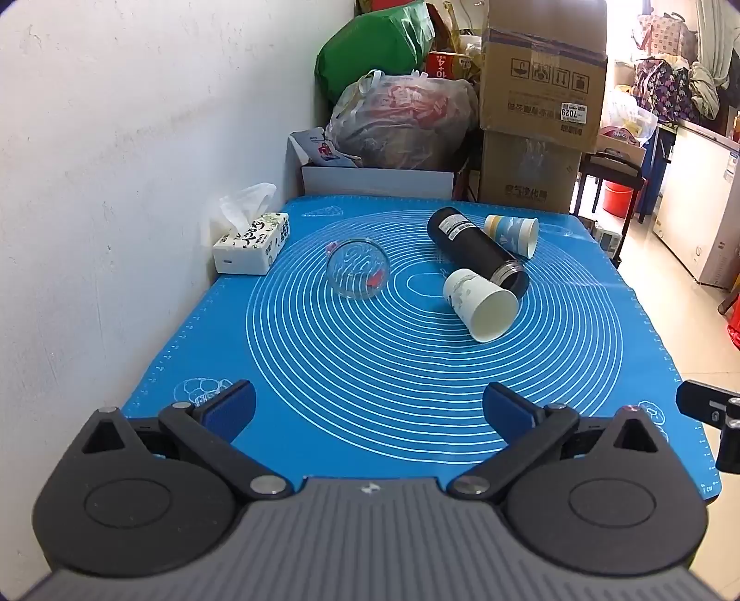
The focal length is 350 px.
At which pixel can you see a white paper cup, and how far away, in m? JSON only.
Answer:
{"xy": [479, 303], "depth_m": 0.357}

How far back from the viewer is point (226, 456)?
68mm

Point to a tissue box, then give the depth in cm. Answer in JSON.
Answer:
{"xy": [252, 243], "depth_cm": 49.0}

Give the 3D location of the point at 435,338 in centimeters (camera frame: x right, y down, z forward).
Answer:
(7.6, 4.5, 39.9)

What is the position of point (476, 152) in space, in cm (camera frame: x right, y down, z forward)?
(27.8, -39.3, 82.6)

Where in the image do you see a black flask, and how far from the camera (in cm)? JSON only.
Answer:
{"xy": [477, 250], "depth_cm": 45.4}

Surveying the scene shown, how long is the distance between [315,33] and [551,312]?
3.035ft

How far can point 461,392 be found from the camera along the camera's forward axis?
13.11 inches

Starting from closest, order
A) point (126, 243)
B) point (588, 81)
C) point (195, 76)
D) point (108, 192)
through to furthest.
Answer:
point (108, 192), point (126, 243), point (195, 76), point (588, 81)

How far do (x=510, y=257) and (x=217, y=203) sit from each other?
45.7 centimetres

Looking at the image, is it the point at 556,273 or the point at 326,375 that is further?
the point at 556,273

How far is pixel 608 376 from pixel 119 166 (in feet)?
2.041

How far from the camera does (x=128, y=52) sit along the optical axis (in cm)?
24.4

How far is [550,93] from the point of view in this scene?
1.737ft

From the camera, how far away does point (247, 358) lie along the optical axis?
0.378m

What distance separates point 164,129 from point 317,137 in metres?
0.389

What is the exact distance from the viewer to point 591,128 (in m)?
0.542

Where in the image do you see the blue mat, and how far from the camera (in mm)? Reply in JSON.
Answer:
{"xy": [393, 370], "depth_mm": 362}

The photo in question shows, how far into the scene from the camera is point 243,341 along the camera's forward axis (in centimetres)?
40.0

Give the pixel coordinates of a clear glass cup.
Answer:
[357,268]

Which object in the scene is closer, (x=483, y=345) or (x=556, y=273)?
(x=483, y=345)

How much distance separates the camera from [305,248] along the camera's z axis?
1.918ft
